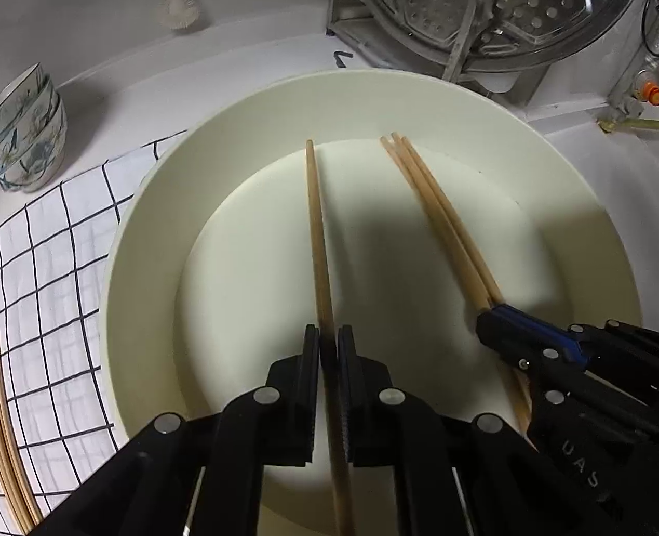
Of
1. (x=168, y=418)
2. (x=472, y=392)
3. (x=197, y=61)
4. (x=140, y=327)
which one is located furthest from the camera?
(x=197, y=61)

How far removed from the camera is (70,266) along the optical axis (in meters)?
0.187

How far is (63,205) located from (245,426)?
0.821 ft

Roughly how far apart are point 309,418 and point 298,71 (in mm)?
342

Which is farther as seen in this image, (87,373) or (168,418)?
(87,373)

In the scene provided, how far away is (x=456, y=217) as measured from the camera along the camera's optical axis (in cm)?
19.9

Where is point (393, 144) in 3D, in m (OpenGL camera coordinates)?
(0.048, 0.092, -0.222)

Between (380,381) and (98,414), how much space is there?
0.619 feet

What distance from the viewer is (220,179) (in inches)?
7.04

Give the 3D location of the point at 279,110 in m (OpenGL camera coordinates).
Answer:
(-0.031, 0.096, -0.177)

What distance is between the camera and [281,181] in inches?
7.93

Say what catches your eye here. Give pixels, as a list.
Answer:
- checked cloth (48,244)

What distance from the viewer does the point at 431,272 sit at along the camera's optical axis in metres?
0.186

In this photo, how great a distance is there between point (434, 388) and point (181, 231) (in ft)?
0.535

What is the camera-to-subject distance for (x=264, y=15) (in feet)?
0.969

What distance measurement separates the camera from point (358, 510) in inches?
4.98

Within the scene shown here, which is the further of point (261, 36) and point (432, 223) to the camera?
point (261, 36)

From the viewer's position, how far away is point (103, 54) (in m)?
0.230
